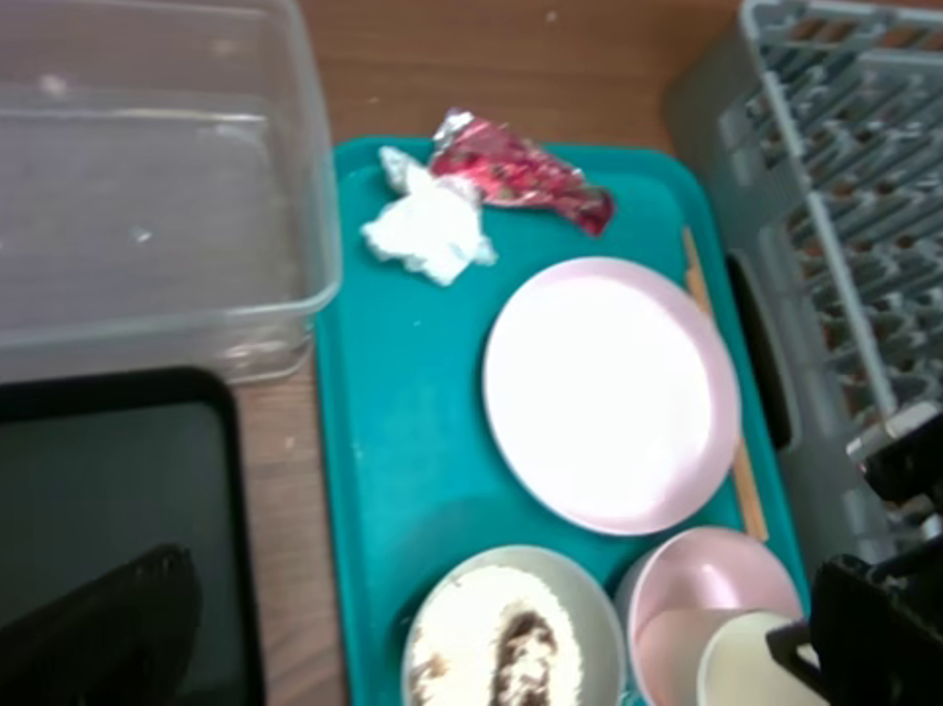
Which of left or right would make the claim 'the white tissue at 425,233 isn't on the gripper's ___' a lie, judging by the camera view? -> left
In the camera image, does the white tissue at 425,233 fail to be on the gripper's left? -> no
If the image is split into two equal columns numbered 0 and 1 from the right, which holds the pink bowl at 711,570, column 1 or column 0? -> column 0
